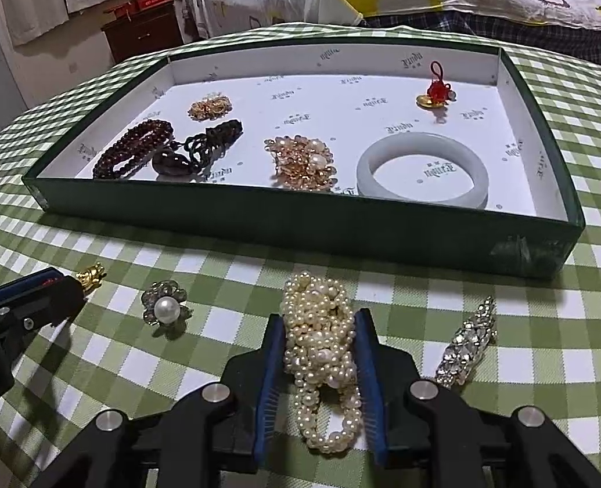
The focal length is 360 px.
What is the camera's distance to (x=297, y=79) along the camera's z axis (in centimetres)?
28.5

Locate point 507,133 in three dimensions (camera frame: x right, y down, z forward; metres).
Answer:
(0.133, -0.071, 0.193)

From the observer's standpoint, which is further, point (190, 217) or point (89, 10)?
point (89, 10)

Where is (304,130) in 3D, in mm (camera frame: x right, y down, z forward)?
(2, -74, 223)

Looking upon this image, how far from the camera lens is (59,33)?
1.645 meters

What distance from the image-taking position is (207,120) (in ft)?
0.845

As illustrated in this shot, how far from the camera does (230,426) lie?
0.068 m

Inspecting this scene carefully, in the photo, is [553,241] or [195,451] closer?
[195,451]

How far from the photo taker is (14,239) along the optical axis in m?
0.206

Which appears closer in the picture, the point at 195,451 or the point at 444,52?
the point at 195,451

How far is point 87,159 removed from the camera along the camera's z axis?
0.251 meters

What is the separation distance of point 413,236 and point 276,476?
0.097 m

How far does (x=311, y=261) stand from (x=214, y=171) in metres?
0.095

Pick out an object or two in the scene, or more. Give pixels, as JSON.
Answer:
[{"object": "pearl bracelet", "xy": [320, 350]}]

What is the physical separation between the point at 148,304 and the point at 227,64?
0.867ft

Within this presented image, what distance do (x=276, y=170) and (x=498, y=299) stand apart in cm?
12.9

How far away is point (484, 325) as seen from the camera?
0.111 meters

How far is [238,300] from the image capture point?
0.472 ft
